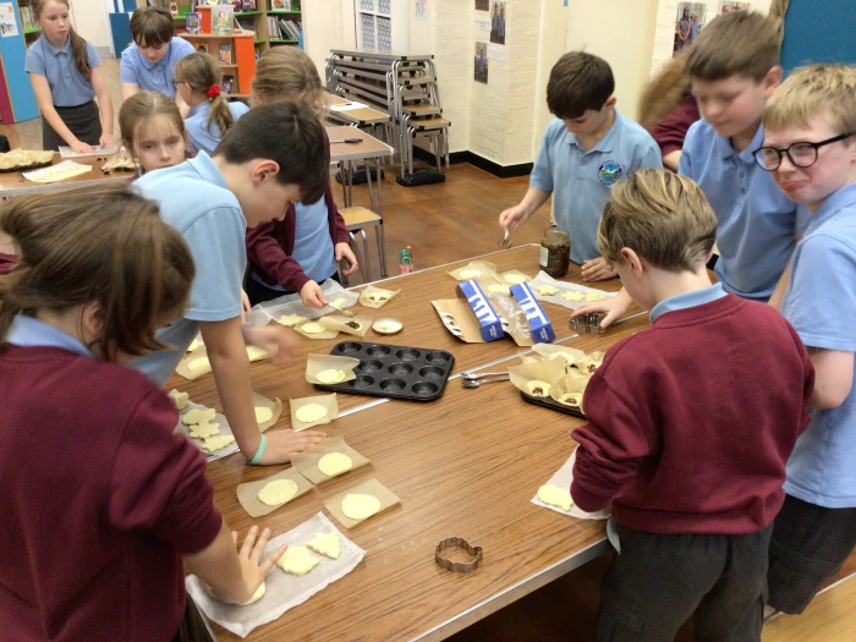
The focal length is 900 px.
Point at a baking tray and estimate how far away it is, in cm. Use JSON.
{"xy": [394, 371], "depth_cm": 185.5}
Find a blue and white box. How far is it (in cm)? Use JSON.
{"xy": [482, 311], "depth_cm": 201.1}
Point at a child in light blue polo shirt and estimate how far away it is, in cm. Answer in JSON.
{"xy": [223, 257], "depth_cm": 148.7}
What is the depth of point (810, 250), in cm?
146.2
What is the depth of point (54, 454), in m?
1.09
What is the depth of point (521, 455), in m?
1.62
